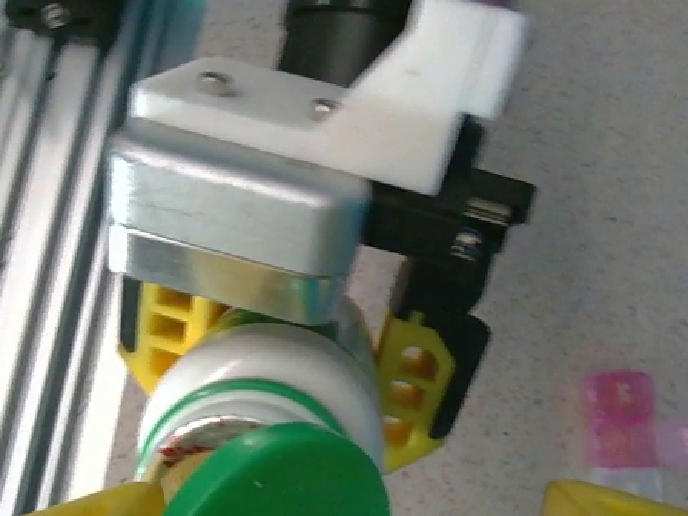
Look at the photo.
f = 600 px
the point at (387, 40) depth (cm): 16.0
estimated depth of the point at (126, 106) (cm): 39.5
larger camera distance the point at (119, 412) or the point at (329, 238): point at (119, 412)
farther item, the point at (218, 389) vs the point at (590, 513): point at (218, 389)
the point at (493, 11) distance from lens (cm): 8.4
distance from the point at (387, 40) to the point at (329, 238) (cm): 8.8
